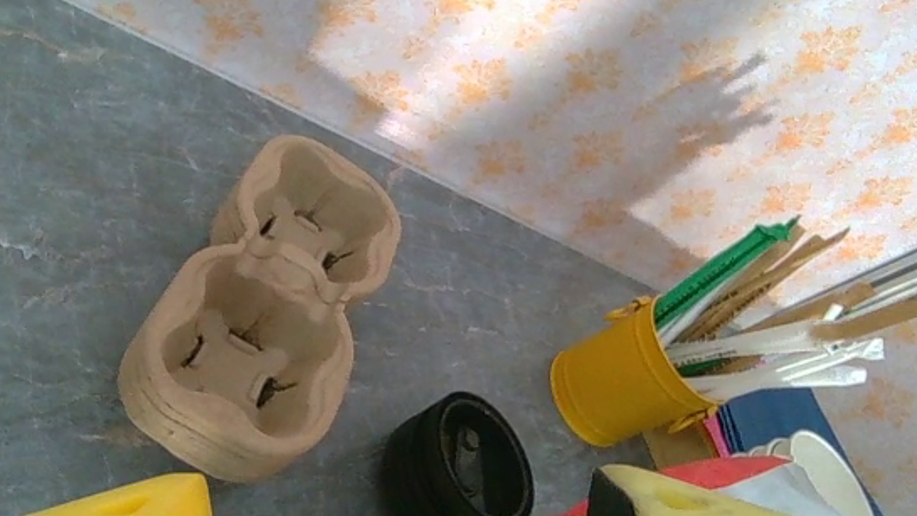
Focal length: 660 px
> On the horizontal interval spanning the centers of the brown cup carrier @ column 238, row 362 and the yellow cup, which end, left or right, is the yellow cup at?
right
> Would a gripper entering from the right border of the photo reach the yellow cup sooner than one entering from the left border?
yes
